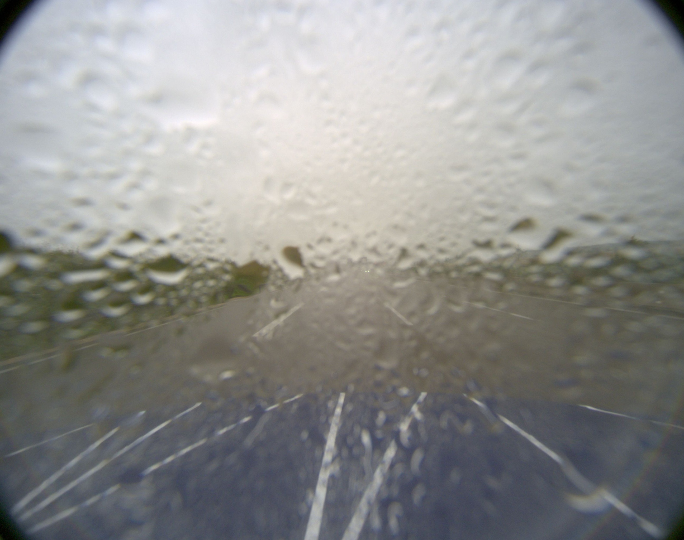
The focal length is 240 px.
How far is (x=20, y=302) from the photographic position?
8517mm

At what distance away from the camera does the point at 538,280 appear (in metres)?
12.8

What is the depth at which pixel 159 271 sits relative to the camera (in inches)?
648

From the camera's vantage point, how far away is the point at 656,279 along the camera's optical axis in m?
8.11

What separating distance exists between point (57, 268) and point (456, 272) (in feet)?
87.3

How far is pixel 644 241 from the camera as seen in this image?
29665 millimetres

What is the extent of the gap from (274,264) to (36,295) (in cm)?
3647

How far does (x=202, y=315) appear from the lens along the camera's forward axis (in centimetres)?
976

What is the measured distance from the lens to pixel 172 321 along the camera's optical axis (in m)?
8.88

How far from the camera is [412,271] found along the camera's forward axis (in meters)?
40.6

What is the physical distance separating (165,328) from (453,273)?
2333cm

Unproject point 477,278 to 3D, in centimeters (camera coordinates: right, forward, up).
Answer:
(1057, 1893, -42)

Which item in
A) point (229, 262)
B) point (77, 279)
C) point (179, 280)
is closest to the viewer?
point (77, 279)

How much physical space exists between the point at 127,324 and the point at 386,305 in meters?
10.4

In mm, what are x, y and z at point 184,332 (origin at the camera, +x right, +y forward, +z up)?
(-4685, 7062, -1756)

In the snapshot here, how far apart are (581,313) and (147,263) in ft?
77.3

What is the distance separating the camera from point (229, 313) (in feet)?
33.3

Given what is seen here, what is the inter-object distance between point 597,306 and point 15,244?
2455cm

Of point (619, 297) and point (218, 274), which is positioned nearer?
point (619, 297)

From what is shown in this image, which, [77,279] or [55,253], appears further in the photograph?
[55,253]

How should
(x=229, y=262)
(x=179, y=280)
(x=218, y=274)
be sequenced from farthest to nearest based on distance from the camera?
(x=229, y=262), (x=218, y=274), (x=179, y=280)

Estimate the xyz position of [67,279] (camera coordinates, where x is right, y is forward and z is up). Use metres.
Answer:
(-12.51, 10.87, -0.30)
